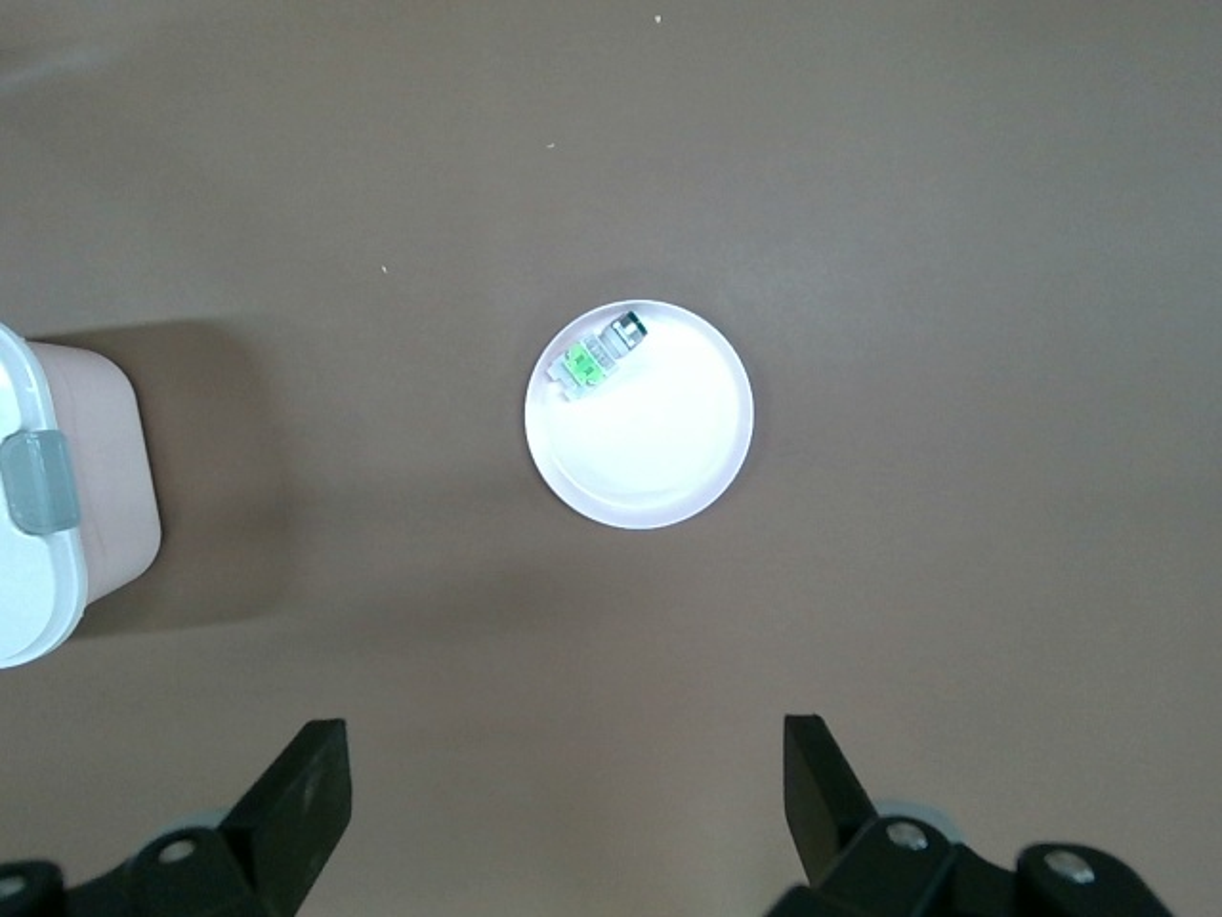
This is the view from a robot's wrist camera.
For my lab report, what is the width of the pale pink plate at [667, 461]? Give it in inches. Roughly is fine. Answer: The pale pink plate at [667, 461] has a width of 7in.
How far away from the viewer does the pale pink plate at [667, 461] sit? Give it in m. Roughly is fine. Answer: From the viewpoint of this photo, the pale pink plate at [667, 461] is 0.62m away.
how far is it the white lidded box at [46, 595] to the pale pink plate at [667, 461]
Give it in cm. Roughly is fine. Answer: The Euclidean distance from the white lidded box at [46, 595] to the pale pink plate at [667, 461] measures 45cm.
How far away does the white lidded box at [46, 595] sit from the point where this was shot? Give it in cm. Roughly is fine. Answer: The white lidded box at [46, 595] has a depth from the camera of 48cm.
